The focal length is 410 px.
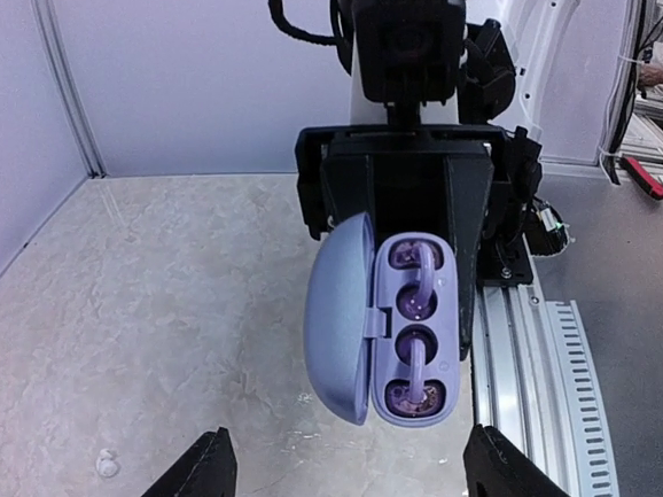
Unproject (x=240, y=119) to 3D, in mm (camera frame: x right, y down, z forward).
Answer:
(-164, -229, 688)

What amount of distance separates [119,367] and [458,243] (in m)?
0.393

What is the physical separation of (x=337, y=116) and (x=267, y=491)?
565 millimetres

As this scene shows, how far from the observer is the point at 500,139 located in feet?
0.561

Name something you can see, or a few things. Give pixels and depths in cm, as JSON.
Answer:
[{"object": "case", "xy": [411, 329], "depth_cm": 11.9}]

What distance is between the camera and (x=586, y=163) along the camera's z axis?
1.998ft

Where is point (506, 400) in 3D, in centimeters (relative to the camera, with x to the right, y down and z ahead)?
(15.8, 13.8, 32.7)

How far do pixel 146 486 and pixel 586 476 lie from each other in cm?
37.9

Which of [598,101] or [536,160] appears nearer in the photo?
[536,160]

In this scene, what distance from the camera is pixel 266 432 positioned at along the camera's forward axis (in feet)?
1.079

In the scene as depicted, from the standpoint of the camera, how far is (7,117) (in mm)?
534

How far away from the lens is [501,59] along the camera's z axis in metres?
0.251

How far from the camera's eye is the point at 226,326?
42.3 centimetres

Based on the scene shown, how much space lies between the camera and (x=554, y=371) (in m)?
0.339

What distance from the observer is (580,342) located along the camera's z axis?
35.7 cm

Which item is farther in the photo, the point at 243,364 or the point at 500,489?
the point at 243,364

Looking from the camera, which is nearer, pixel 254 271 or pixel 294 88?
pixel 254 271
